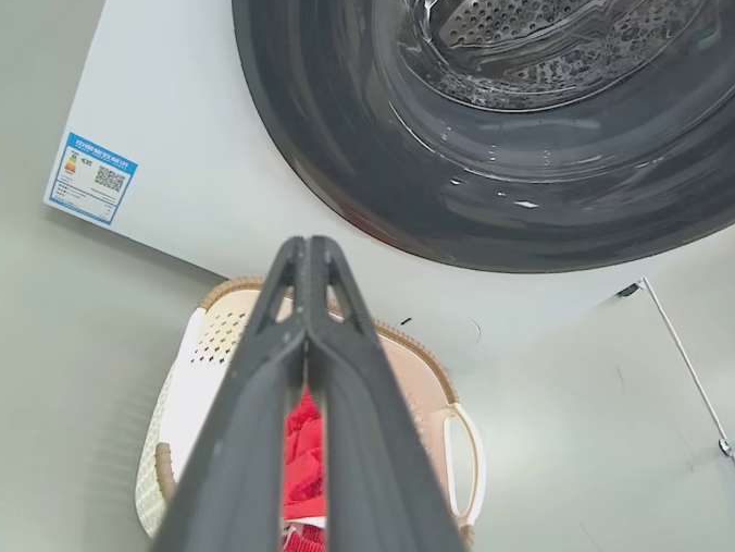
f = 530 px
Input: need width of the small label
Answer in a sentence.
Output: To grasp the small label, the gripper must open about 0.067 metres.
